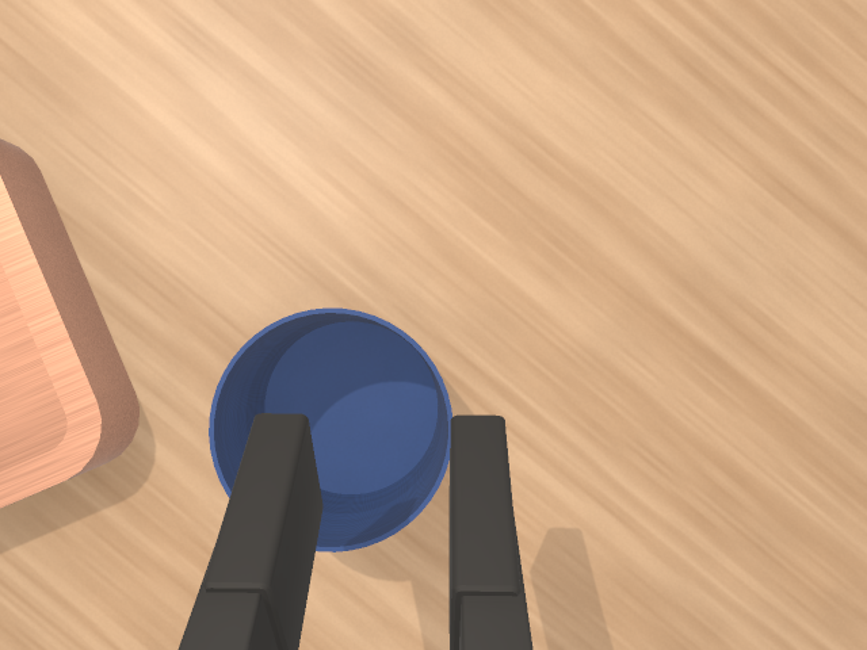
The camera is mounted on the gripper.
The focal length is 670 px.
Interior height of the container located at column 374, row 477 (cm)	4 cm
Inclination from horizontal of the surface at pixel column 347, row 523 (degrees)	88 degrees
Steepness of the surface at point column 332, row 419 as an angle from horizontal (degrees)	0 degrees
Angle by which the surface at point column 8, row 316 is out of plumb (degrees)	90 degrees
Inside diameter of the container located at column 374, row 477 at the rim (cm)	5 cm
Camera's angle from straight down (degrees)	1 degree
